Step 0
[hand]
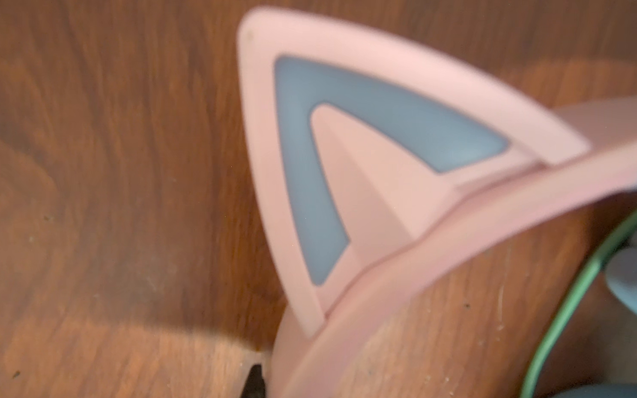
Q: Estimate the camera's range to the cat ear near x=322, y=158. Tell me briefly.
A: Looks like 2.2 inches.
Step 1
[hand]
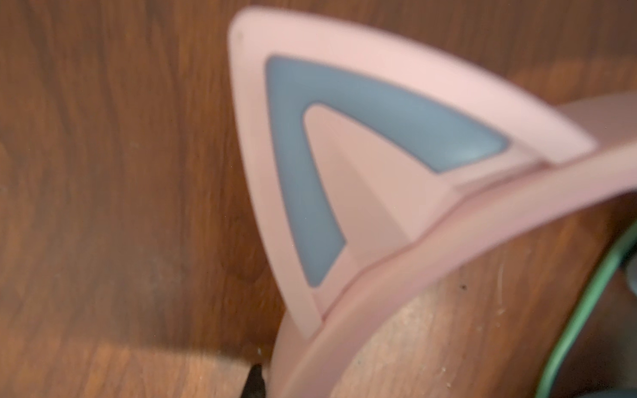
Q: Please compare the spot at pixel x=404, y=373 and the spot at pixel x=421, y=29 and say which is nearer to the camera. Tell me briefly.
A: The nearer one is the spot at pixel x=421, y=29.
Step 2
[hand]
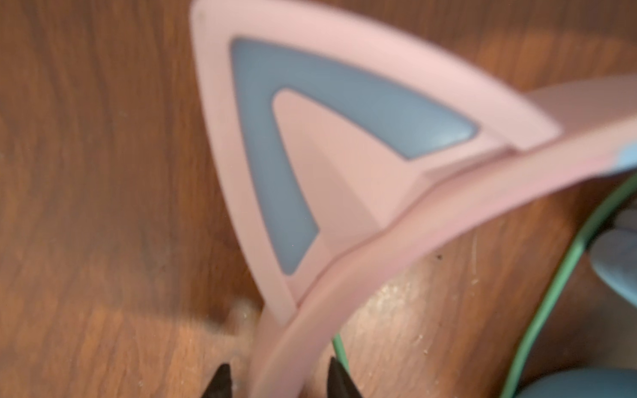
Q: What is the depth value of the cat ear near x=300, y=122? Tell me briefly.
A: The depth is 2.2 inches.
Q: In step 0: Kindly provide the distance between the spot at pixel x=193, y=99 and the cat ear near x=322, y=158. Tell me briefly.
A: About 1.7 inches apart.
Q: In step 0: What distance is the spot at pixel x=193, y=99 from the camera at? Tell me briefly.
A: About 2.9 inches.
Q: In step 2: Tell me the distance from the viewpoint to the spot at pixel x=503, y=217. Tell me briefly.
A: That's 4.2 inches.
